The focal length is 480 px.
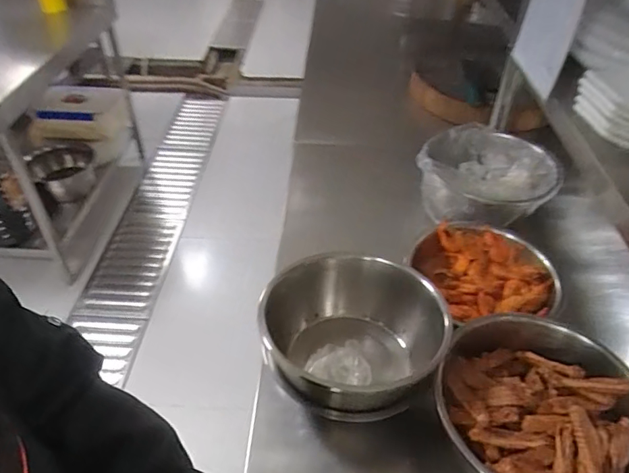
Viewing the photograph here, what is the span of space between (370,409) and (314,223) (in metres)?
0.74

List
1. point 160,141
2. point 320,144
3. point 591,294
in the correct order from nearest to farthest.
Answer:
point 591,294
point 320,144
point 160,141

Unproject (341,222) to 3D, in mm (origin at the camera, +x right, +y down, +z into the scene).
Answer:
(72, -37, 1300)

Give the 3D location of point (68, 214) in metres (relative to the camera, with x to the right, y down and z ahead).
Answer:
(-1.062, -0.095, 2.090)

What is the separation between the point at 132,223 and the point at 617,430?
2.05 m

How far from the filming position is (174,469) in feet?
1.23

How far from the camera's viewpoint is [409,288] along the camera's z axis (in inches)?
30.11

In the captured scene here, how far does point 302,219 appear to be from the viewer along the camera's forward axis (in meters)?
1.33

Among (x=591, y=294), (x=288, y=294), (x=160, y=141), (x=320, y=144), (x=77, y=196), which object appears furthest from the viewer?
(x=160, y=141)

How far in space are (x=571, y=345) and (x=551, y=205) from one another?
18.48 inches

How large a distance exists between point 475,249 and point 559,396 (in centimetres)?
32.4

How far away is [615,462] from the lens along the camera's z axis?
566 millimetres

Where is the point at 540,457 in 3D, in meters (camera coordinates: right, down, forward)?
(0.272, 0.264, 0.581)

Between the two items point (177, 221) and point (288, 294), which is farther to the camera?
point (177, 221)

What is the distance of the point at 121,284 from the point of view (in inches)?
76.79

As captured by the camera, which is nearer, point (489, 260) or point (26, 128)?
point (489, 260)

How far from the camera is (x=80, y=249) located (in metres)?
2.09

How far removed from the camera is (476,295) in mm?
839

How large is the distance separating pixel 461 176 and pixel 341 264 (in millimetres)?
346

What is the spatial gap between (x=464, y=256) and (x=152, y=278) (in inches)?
56.12

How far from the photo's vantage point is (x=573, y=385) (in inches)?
25.25

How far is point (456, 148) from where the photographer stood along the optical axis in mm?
1055

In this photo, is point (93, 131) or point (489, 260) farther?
point (93, 131)
